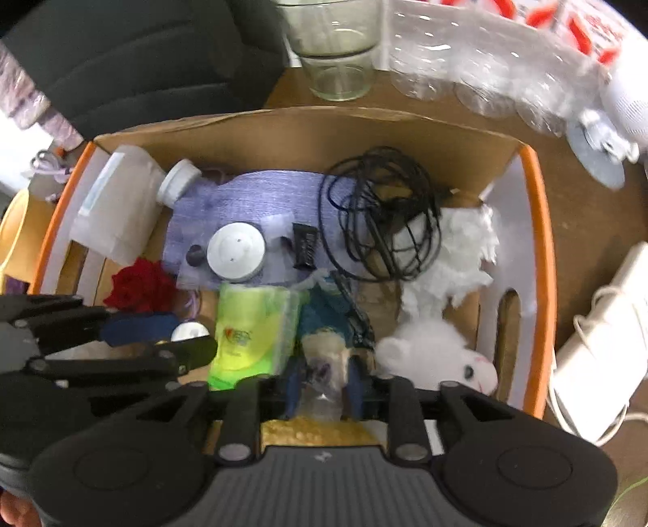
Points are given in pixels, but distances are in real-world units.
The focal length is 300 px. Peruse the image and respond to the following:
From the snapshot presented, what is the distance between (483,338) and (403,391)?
102 mm

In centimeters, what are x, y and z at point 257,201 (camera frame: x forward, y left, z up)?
(19.8, 4.6, 6.3)

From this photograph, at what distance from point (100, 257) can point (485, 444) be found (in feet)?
0.99

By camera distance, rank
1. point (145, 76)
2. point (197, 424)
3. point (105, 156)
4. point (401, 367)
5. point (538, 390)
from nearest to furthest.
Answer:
1. point (197, 424)
2. point (538, 390)
3. point (401, 367)
4. point (145, 76)
5. point (105, 156)

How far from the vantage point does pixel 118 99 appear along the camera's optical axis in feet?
0.65

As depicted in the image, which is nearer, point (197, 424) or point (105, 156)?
point (197, 424)

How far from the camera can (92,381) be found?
0.09m

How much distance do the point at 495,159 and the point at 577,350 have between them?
127 mm

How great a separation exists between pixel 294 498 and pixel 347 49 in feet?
0.84

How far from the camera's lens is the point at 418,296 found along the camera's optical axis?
0.16 metres

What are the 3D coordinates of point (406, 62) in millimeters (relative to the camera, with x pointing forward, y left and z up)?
(210, -76, 213)

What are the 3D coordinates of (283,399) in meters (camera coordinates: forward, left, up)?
(0.089, 0.013, -0.033)

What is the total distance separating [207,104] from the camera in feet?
0.67

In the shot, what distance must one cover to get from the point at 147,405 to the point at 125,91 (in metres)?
0.29

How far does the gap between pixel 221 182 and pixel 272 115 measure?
0.07 meters

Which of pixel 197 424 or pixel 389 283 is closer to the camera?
pixel 197 424

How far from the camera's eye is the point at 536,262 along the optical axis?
11.7 centimetres

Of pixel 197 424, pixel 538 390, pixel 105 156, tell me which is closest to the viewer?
pixel 197 424

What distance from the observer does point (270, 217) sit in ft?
0.65

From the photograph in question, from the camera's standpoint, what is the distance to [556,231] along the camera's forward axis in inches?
7.15

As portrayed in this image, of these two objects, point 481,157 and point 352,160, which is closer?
point 481,157

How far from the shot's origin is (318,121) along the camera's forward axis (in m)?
0.15

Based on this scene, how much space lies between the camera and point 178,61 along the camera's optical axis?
0.510ft
